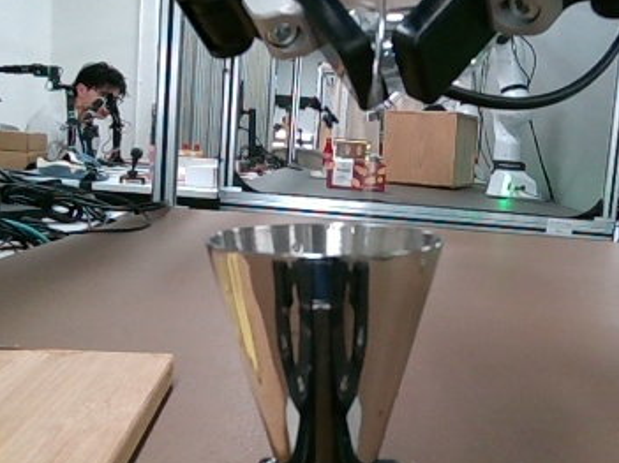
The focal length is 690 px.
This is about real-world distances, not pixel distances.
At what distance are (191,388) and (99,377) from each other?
2.49 inches

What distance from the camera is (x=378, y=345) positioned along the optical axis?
126 millimetres

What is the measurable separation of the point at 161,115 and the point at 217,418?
1.18m

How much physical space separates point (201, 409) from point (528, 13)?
29.0cm

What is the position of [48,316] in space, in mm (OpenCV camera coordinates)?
(-217, 71, 591)

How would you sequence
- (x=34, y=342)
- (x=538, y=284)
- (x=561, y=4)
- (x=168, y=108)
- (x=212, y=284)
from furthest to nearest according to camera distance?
(x=168, y=108)
(x=538, y=284)
(x=212, y=284)
(x=34, y=342)
(x=561, y=4)

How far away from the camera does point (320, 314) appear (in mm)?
121

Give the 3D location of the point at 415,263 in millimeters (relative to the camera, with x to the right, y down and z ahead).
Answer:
(20, 6, 125)

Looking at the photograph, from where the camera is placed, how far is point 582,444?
1.250 ft

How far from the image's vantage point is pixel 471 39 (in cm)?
22.8

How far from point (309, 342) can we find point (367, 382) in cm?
1.5

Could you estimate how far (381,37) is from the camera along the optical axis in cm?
23.0

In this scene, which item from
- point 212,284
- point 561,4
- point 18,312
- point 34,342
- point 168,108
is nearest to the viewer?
point 561,4

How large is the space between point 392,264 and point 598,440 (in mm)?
330

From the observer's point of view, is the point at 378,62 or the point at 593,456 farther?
the point at 593,456

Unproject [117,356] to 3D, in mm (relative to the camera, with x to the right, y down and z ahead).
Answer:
(-119, 78, 438)

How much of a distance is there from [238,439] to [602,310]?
53.2 cm

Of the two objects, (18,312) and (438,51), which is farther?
(18,312)

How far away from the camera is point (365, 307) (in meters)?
0.12

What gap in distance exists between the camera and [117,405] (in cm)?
36.1

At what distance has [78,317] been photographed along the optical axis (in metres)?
0.59

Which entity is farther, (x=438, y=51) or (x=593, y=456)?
(x=593, y=456)

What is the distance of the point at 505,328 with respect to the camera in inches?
25.19
